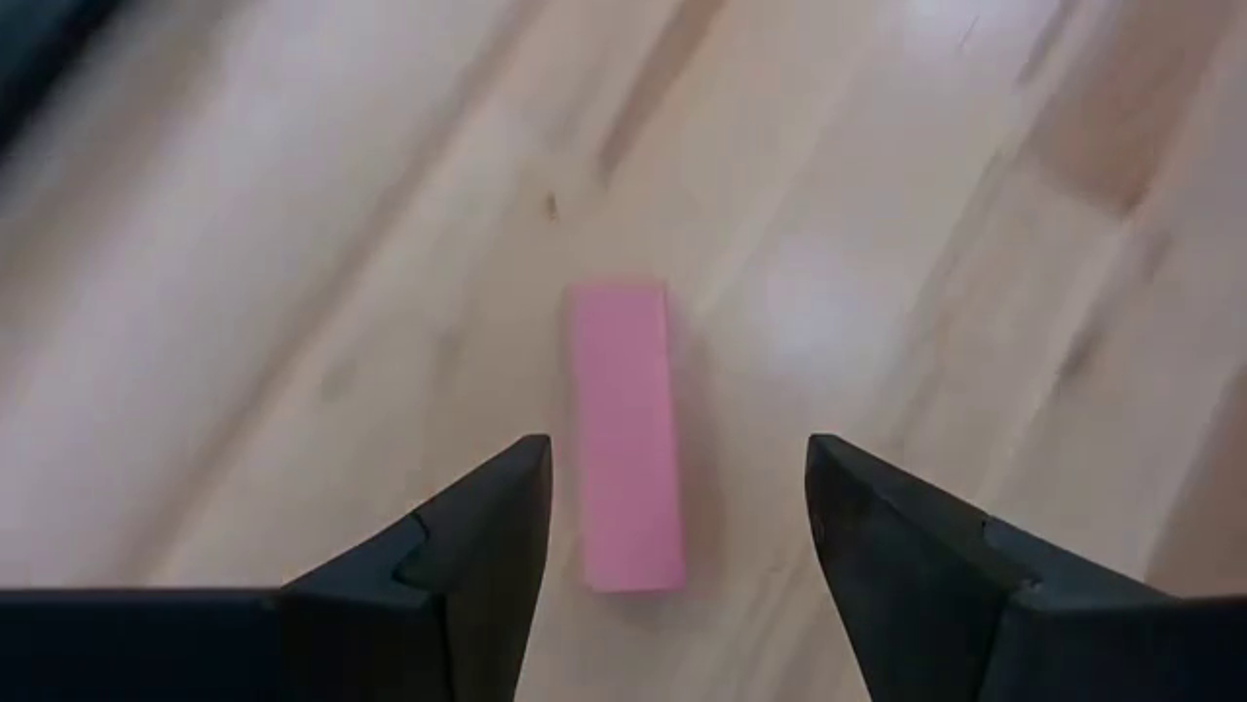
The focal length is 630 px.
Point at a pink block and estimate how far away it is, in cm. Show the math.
Position in the image: (624, 433)
Opposite edges: (576, 440), (675, 433)
Size in the image = √((675 − 576)² + (440 − 433)²) = 99 px
Actual size ≈ 2.5 cm
Depth = focal length × actual size / size in the image = 630 × 2.5 / 99 = 15.9 cm
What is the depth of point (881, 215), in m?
0.181
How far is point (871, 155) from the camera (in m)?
0.183
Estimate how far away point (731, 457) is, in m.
0.170
